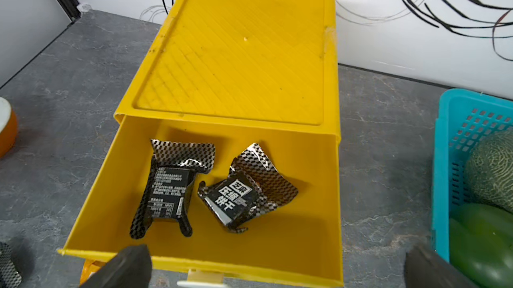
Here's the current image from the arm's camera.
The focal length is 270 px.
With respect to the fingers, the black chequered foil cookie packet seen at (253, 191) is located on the left.
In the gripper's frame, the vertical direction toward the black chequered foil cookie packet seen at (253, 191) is down.
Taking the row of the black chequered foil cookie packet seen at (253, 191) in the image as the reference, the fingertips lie below it.
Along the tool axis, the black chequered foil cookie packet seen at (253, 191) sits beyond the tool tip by 11.6 centimeters.
